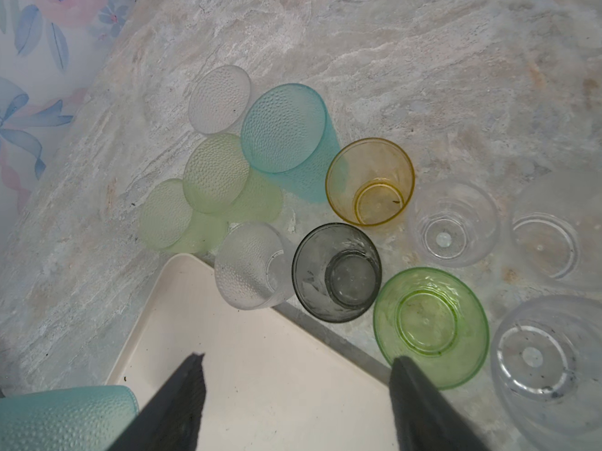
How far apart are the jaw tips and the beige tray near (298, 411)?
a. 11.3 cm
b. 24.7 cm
b.
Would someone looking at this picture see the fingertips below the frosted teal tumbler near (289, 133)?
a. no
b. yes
b.
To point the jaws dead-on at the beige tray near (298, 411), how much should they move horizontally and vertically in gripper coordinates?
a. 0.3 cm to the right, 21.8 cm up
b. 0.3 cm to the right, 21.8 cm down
b.
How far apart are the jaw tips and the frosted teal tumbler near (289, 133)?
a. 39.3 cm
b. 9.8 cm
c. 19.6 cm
c.
